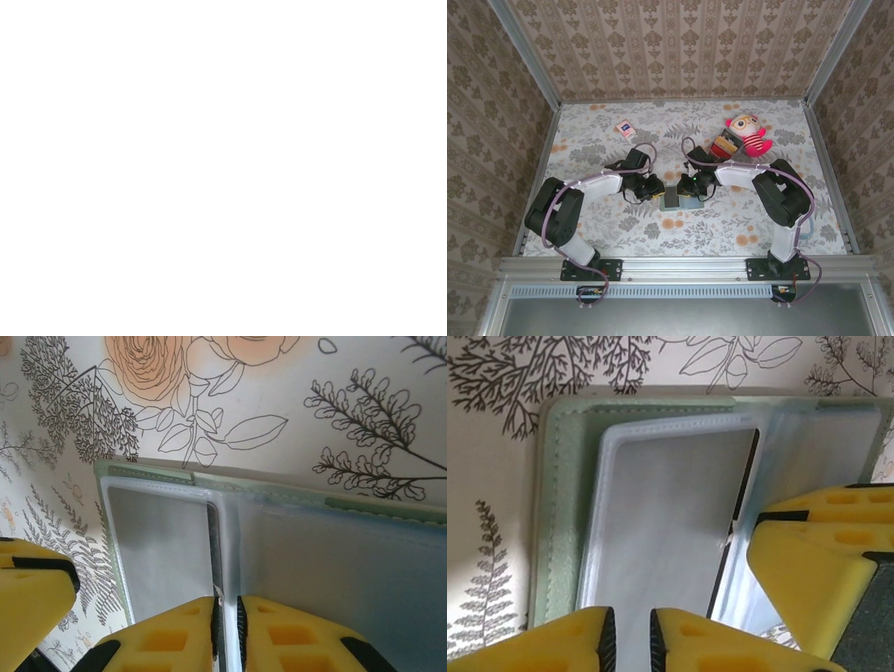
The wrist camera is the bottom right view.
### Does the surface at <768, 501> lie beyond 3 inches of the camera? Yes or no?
yes

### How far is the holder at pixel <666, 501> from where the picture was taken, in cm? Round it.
12 centimetres

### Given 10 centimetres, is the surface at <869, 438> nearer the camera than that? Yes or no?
no

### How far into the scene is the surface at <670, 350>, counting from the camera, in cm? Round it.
11 centimetres

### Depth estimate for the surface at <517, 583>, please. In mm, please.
106 millimetres

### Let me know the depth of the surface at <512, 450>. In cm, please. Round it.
9 centimetres

